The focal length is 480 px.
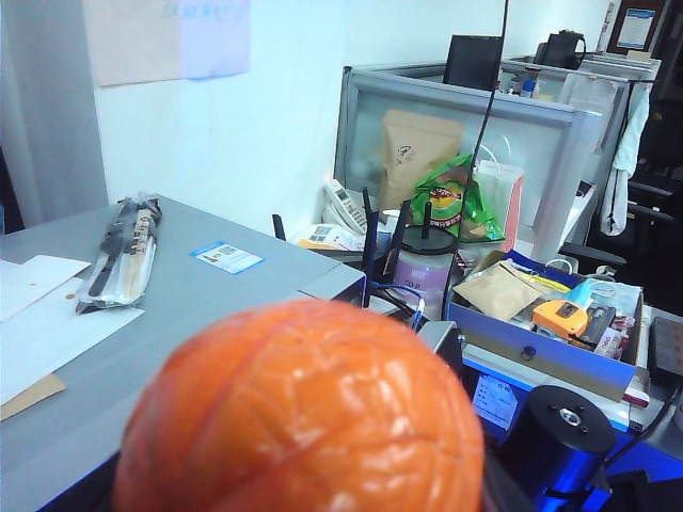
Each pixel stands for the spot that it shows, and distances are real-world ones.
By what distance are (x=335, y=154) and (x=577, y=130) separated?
1.772 ft

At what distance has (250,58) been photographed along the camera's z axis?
840 mm

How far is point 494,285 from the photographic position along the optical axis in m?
0.869

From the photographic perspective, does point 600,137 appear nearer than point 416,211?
No

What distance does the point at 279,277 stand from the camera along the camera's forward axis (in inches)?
18.26

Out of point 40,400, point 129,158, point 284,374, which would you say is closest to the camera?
point 284,374

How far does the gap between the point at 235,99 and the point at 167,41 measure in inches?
6.49

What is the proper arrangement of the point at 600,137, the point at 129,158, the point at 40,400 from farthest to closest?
1. the point at 600,137
2. the point at 129,158
3. the point at 40,400

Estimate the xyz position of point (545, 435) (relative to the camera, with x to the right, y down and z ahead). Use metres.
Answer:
(0.130, 0.119, 0.325)

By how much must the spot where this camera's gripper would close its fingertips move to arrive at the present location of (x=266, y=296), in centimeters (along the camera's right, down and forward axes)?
(-6.6, -0.3, 33.7)

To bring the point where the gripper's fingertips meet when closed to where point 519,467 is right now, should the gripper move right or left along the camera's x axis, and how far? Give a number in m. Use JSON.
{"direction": "right", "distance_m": 0.128}

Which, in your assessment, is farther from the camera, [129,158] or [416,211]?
[416,211]

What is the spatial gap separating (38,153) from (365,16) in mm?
975

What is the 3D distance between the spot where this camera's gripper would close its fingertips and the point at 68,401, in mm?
266

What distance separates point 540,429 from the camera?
329 mm

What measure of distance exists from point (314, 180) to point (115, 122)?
1.744ft

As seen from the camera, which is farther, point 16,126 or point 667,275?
point 667,275

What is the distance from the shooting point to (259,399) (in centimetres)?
6.8

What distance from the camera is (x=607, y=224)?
2.165m

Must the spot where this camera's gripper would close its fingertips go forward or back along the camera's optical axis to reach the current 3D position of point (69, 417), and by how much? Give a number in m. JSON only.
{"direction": "forward", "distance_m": 0.193}

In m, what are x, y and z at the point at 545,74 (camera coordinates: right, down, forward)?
(0.832, -0.782, 2.078)

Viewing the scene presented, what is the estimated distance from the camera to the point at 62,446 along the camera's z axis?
27.0cm

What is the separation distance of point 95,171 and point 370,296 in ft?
1.586

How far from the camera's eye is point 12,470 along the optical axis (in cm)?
25.2

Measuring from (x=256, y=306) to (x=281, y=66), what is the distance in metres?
0.645

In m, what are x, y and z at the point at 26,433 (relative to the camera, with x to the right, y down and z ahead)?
(-0.184, 0.100, 0.274)

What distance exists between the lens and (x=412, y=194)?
112.4cm
